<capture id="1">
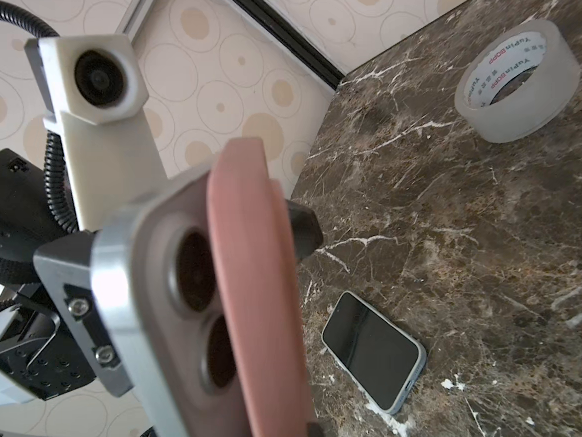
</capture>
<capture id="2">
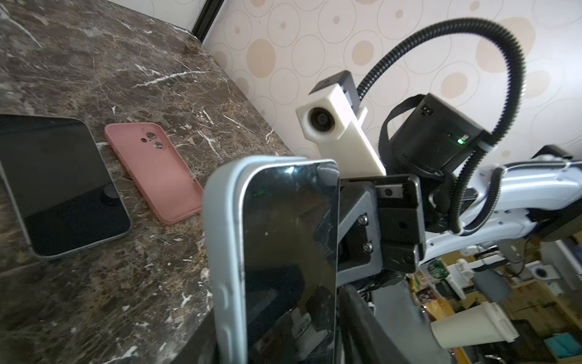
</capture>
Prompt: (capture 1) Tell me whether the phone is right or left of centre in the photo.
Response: right

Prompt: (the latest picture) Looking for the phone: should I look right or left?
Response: left

